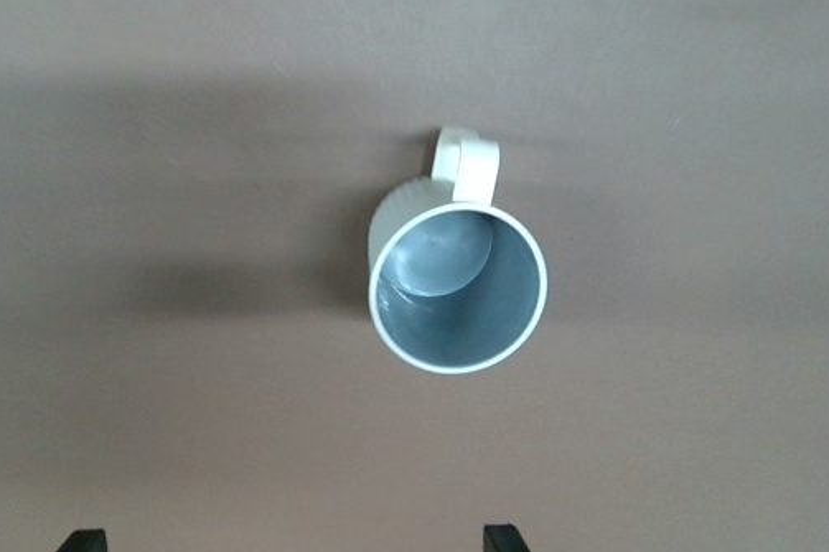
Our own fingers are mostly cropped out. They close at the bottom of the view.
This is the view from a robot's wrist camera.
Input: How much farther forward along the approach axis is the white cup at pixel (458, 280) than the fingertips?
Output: 0.247 m
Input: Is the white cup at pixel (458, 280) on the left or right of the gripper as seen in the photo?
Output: right
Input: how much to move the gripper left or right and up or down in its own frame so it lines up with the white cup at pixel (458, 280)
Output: right 0.088 m; up 0.046 m
